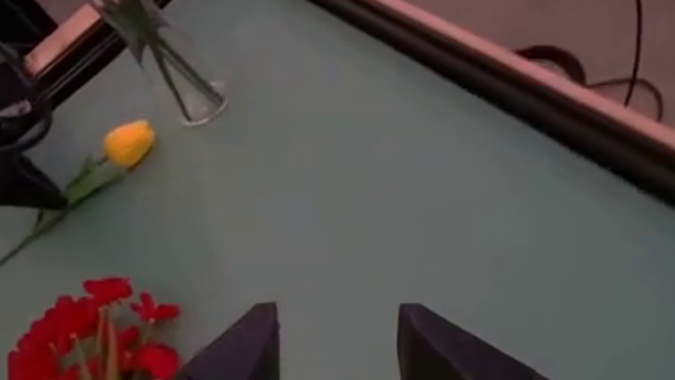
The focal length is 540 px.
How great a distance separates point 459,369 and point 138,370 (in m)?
0.304

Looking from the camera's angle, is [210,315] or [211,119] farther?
[211,119]

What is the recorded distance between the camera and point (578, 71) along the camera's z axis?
1.463m

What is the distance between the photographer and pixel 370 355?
0.987 ft

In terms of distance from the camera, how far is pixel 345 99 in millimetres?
424

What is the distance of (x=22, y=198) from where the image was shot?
0.429 metres

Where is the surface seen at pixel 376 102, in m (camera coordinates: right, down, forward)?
(0.027, -0.063, 0.411)

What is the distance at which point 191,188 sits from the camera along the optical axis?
431 mm

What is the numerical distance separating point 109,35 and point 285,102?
285 millimetres

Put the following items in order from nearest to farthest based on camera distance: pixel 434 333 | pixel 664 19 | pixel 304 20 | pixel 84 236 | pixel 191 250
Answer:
pixel 434 333 < pixel 191 250 < pixel 84 236 < pixel 304 20 < pixel 664 19

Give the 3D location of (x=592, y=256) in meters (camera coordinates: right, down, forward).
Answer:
(0.132, 0.035, 0.293)

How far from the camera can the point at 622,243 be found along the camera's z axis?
292 mm

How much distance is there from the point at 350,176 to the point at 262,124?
103 mm

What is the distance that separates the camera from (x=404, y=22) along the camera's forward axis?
17.03 inches

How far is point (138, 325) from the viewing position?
0.357m

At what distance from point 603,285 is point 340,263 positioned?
5.72 inches

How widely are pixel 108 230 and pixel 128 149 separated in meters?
0.072

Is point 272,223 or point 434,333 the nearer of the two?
point 434,333

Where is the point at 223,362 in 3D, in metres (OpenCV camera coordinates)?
(-0.016, 0.024, 0.074)

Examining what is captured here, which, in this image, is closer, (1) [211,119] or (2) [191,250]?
(2) [191,250]

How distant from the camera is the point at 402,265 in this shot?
0.327m

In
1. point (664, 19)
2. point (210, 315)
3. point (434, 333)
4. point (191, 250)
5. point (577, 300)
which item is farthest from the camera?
point (664, 19)

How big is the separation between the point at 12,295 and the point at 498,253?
0.394 metres
